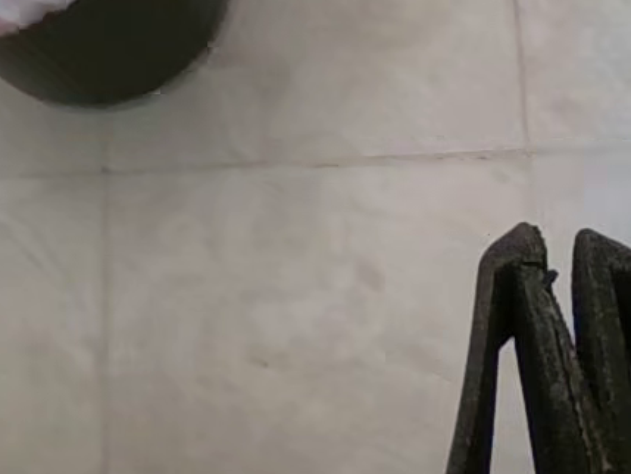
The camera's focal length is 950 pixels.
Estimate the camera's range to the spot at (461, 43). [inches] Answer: Approx. 27.7 inches.
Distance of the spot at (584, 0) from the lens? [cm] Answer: Approx. 69.7 centimeters.
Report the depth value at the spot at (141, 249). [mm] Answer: Approx. 705 millimeters.
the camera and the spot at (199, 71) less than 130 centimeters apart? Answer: Yes.
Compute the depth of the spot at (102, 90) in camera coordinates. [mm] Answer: Approx. 703 millimeters.
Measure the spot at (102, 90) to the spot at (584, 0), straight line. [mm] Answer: Approx. 353 millimeters.
